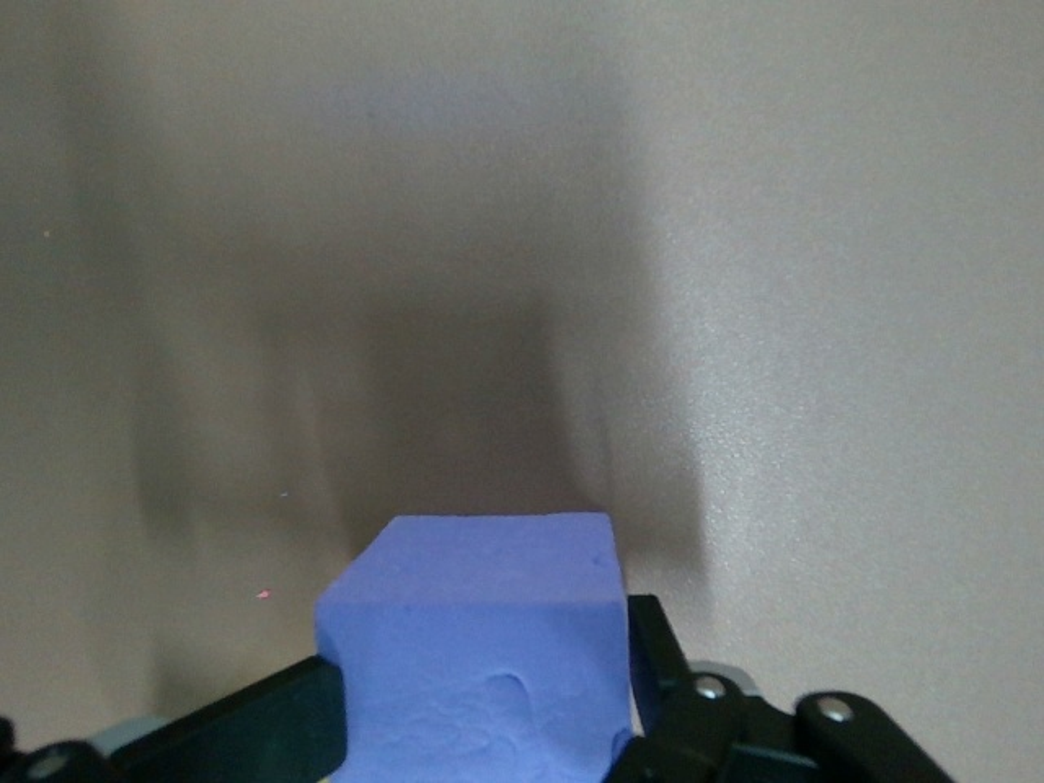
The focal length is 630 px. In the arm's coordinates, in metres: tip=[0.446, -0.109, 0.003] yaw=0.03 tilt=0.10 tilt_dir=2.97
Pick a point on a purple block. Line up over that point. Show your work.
Purple block: pixel (473, 632)
Where the gripper would land: (484, 623)
Error right in the picture ≈ 0.005 m
Error up in the picture ≈ 0.018 m
Picture right, in the arm's axes = (cos(yaw), sin(yaw)) = (cos(0.03), sin(0.03)) = (1.000, 0.030)
Picture up, in the arm's axes = (-sin(yaw), cos(yaw)) = (-0.030, 1.000)
Move = error right × picture right + error up × picture up = 0.005 × (1.000, 0.030) + 0.018 × (-0.030, 1.000) = (0.004, 0.018) m
New position = tip + move = (0.446, -0.109) + (0.004, 0.018) = (0.450, -0.091) m
Distance to move = √(0.004² + 0.018²) = 0.018 m
Lined up to begin with (within 0.02 m)? 0.018 < 0.02, so yes
